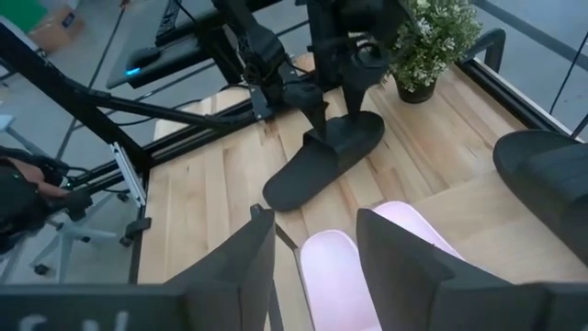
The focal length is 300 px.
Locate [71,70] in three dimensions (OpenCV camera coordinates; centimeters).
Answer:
(-306.6, -135.6, 409.8)

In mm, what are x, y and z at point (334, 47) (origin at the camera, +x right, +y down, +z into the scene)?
(63, -171, 422)

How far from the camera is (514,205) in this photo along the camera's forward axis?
14.56 inches

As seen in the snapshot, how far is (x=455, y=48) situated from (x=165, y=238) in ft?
1.970

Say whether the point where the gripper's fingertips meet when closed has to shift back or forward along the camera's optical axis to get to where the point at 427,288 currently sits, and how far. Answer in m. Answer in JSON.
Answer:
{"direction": "back", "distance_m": 0.048}

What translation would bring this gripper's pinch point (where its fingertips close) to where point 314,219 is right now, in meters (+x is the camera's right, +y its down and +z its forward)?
(0.029, 0.069, 0.393)

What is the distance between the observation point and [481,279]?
0.059 meters

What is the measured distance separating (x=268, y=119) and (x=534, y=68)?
1.800 metres

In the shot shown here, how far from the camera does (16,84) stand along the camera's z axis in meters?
4.434

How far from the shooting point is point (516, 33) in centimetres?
187.3

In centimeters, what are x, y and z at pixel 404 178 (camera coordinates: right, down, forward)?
(18.8, 1.9, 49.0)

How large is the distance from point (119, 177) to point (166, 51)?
459mm

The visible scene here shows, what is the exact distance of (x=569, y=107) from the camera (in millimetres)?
1471

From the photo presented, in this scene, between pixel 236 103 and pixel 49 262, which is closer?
pixel 236 103

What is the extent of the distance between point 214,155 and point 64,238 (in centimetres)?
168.6

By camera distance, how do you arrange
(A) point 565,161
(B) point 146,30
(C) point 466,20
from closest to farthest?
(A) point 565,161, (C) point 466,20, (B) point 146,30

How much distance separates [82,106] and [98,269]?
5.085ft

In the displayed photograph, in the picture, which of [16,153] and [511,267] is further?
[16,153]

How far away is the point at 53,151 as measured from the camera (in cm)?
284.7

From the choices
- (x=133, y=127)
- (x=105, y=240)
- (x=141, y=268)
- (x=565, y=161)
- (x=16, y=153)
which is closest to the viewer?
(x=565, y=161)

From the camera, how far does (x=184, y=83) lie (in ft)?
9.132

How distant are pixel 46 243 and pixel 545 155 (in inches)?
104.91

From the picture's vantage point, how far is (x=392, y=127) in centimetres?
56.1

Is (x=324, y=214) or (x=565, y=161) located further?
(x=324, y=214)

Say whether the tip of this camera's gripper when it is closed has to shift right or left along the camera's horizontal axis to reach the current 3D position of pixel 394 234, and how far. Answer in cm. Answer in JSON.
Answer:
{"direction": "right", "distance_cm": 1.8}

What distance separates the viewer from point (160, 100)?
273.4 cm

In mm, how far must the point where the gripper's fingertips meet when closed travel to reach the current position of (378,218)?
23
